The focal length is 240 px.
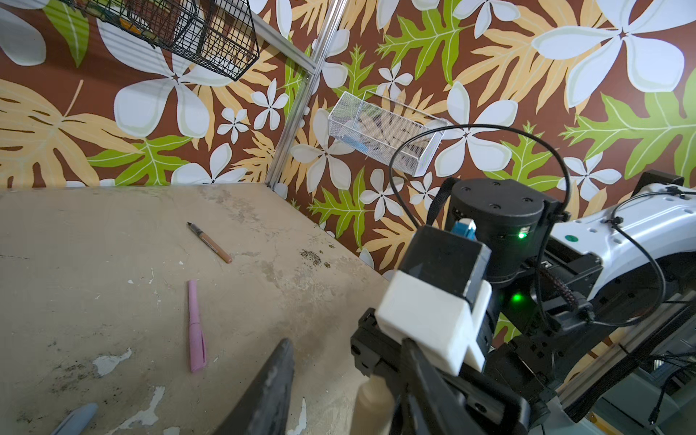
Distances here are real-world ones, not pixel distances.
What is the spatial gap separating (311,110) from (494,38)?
52.9 cm

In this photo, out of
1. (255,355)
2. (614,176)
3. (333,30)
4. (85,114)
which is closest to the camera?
(255,355)

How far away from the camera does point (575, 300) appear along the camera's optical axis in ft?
0.630

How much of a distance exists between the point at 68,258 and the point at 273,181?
0.604m

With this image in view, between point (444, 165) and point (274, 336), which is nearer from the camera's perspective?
point (274, 336)

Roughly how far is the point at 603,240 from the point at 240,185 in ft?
2.504

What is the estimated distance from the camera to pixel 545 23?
0.534 meters

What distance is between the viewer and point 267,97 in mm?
707

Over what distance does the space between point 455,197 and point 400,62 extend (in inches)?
24.67

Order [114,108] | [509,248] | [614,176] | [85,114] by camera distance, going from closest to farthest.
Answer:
[509,248]
[85,114]
[114,108]
[614,176]

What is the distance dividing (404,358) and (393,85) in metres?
0.726

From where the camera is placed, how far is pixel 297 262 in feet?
1.828

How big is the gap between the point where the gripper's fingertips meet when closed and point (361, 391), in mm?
61

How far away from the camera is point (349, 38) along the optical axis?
2.406ft

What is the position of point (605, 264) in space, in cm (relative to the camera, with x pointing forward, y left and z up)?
(21.9, -23.4, -4.2)

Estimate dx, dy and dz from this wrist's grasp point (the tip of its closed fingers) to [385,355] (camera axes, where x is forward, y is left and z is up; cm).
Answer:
(5.3, -2.4, -2.8)

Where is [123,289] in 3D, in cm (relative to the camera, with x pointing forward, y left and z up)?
(32.0, 29.3, -9.2)

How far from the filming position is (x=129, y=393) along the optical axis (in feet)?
0.792

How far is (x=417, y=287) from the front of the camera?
0.096 metres

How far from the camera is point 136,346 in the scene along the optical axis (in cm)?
27.6

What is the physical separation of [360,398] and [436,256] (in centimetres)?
9.2

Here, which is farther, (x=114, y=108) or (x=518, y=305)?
(x=114, y=108)

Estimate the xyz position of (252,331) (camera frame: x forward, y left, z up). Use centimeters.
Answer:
(36.1, 13.9, -16.1)

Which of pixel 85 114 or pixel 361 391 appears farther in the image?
pixel 85 114

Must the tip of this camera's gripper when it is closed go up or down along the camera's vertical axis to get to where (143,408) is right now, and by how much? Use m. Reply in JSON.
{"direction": "down", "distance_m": 0.126}

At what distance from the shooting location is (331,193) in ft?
2.690

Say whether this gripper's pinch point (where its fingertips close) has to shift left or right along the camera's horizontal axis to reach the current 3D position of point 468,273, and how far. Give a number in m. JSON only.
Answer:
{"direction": "right", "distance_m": 0.047}
